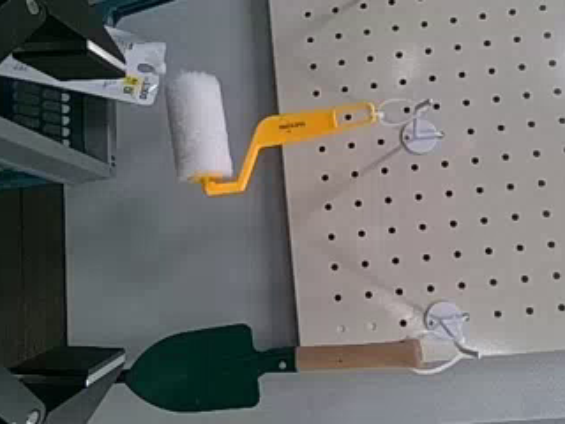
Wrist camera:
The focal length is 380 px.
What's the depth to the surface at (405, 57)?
Approximately 37.5 centimetres.
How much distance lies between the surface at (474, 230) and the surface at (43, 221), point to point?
Approximately 45.2 centimetres.
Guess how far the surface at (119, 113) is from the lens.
Approximately 45.6 centimetres.
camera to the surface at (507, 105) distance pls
Approximately 35.5 centimetres.
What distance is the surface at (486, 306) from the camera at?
Approximately 33.8 centimetres.
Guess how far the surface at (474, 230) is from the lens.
Approximately 34.7 centimetres.
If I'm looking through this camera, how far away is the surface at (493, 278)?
Approximately 34.0 centimetres.
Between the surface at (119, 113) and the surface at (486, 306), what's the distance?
Approximately 44.3 centimetres.
